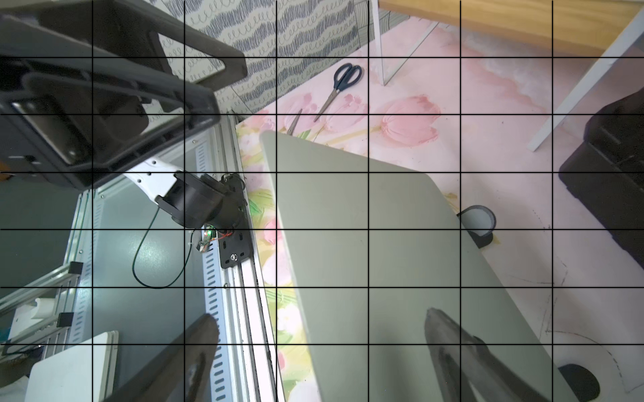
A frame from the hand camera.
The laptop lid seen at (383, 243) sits 2.6 in from the gripper's fingertips.
